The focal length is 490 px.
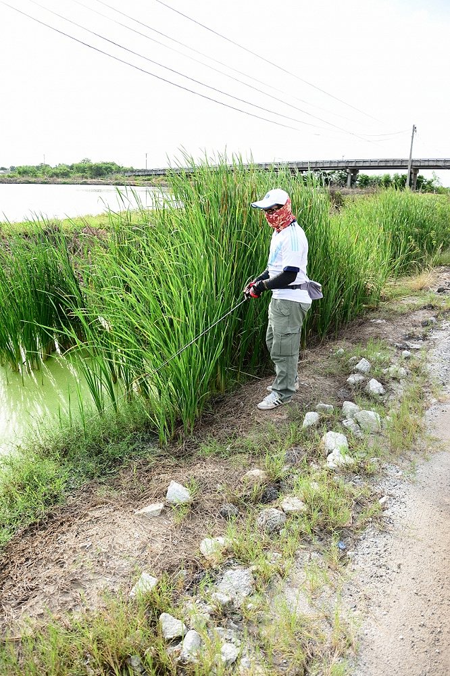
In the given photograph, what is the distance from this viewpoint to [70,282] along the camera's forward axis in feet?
14.9

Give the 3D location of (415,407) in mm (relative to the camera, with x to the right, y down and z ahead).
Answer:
(1374, 500, 3504)

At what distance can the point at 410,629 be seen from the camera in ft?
6.04

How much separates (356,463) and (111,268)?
2.24 meters

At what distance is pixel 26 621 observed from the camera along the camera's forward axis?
1.93 metres

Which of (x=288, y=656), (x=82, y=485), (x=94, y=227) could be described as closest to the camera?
(x=288, y=656)

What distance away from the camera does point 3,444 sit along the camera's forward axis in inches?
147

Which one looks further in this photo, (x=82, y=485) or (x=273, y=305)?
(x=273, y=305)

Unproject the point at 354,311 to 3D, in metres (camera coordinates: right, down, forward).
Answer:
(1.49, -0.31, 5.59)

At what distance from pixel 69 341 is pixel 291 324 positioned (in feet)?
9.76

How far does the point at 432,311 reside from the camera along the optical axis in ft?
19.8

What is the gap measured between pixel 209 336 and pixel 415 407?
5.17 ft

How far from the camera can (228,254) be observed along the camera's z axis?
12.1 ft

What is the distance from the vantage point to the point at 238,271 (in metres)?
3.83

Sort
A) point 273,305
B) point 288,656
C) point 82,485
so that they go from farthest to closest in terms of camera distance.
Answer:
point 273,305, point 82,485, point 288,656

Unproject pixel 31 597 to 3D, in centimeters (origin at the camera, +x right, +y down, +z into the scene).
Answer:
(-83, 111, 208)

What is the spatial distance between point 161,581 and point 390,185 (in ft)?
33.5

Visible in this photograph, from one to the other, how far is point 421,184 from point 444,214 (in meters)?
29.5

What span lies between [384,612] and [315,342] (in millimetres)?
3278

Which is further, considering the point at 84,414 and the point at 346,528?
the point at 84,414

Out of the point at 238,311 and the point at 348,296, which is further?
the point at 348,296

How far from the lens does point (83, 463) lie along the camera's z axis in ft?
9.87

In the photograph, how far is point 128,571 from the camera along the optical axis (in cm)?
213
